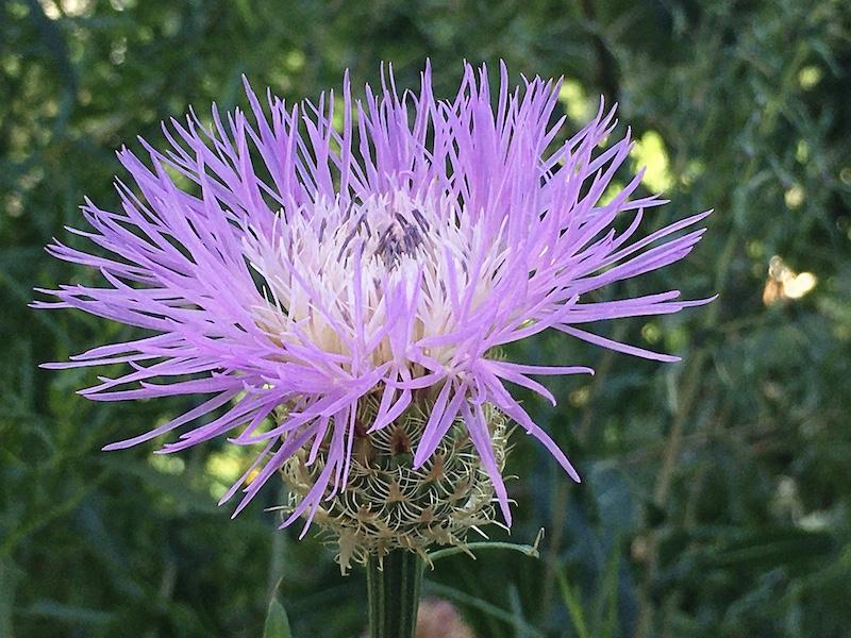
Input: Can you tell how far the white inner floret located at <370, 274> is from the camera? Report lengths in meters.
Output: about 0.205 metres
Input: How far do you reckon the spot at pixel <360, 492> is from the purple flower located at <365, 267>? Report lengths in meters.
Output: about 0.036 metres
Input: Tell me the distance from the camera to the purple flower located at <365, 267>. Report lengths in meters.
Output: about 0.210 metres
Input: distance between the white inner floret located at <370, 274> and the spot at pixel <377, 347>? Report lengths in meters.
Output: about 0.019 metres
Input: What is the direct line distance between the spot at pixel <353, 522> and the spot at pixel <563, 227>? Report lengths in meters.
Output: about 0.042 metres
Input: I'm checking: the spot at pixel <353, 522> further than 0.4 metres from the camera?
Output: no
